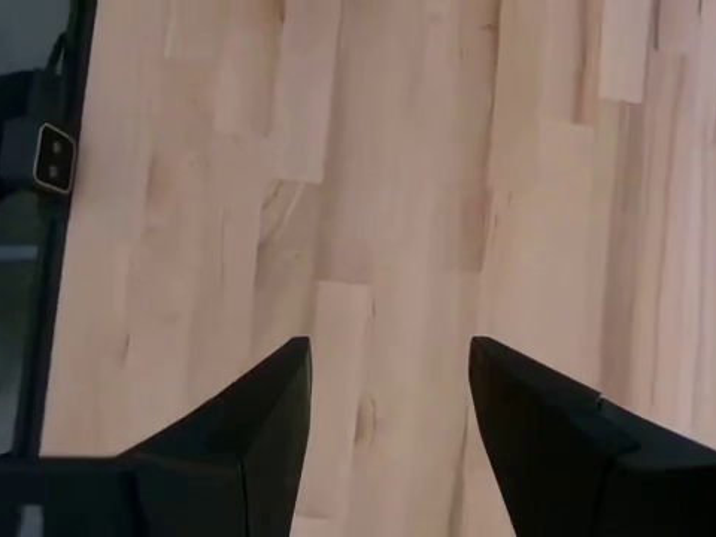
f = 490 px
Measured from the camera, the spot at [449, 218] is 16.0 in away.
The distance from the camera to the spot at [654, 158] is 16.9 in.
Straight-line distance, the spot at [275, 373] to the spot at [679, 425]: 18.1 in.
